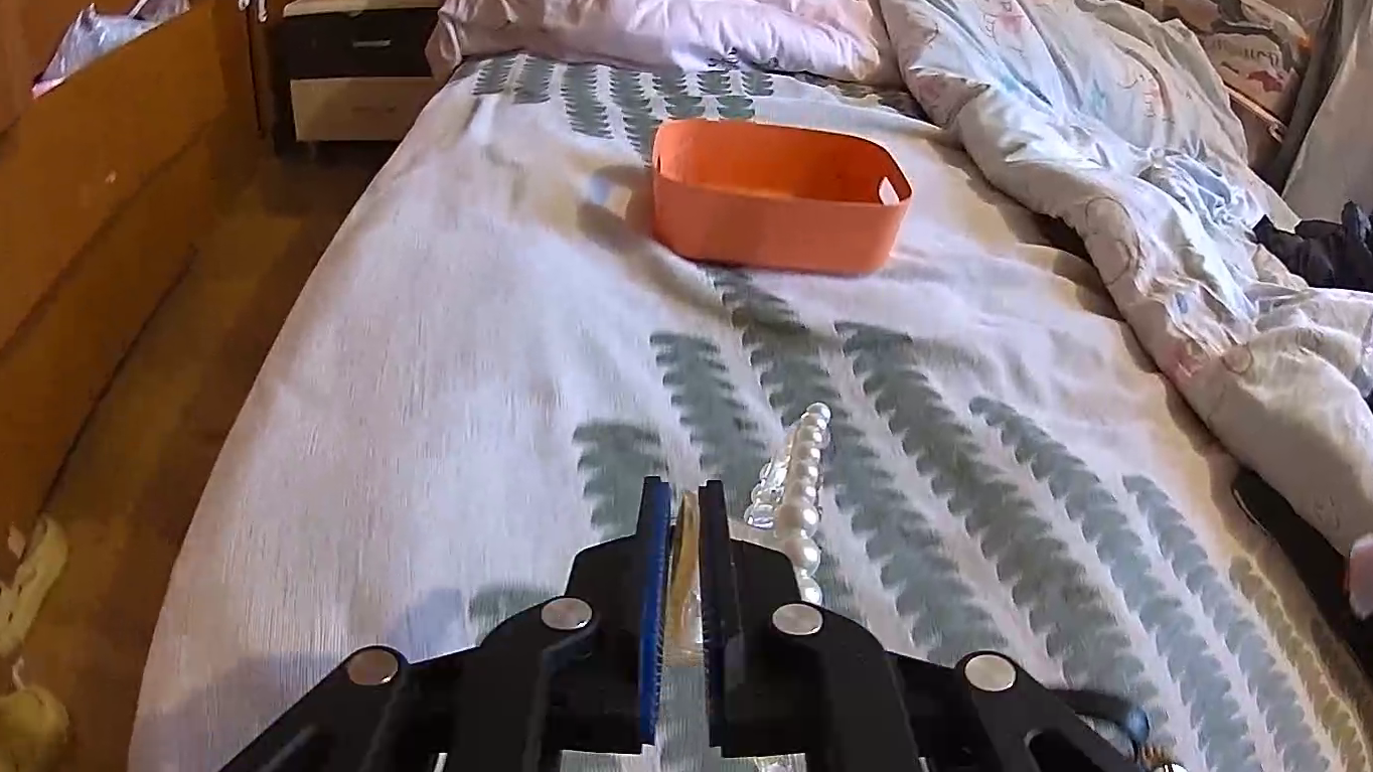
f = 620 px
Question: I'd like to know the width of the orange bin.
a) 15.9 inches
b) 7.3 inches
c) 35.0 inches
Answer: b

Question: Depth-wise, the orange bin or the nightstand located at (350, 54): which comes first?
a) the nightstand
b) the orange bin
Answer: b

